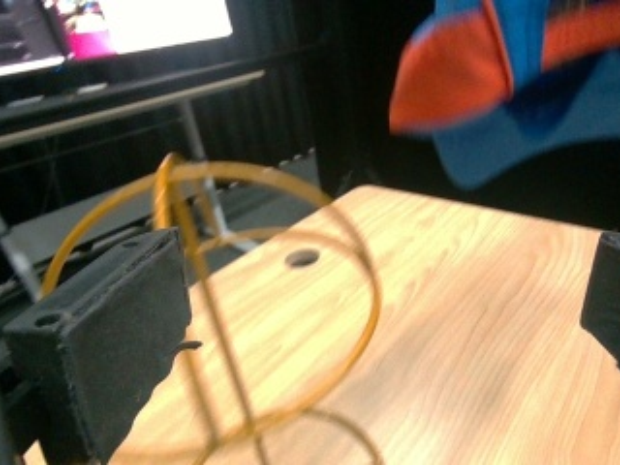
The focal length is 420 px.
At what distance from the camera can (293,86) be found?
2.630 m

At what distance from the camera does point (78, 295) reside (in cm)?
6.7

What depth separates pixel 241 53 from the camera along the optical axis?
2188mm

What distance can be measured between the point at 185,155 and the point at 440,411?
1802 mm

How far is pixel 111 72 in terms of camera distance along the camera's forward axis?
5.823ft

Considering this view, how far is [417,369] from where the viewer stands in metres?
0.387

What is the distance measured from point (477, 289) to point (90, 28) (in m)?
1.727

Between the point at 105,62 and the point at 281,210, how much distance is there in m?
0.995

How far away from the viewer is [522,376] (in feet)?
1.172

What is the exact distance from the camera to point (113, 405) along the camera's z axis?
6.8cm

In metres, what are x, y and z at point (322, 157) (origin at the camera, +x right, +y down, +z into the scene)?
(0.055, -0.301, 1.702)

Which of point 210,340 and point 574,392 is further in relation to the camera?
point 210,340

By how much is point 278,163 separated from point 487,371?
244.5 cm

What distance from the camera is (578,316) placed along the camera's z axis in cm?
40.5

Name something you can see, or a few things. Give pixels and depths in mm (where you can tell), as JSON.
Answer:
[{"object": "wire hoops", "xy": [175, 194]}, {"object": "lit screen", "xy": [132, 22], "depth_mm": 1715}, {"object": "cap", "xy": [558, 80]}]

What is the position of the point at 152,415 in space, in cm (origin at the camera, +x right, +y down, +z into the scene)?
(-14.4, 16.9, 39.9)

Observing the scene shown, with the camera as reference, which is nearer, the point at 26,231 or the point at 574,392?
the point at 574,392

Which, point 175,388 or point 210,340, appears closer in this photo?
point 175,388
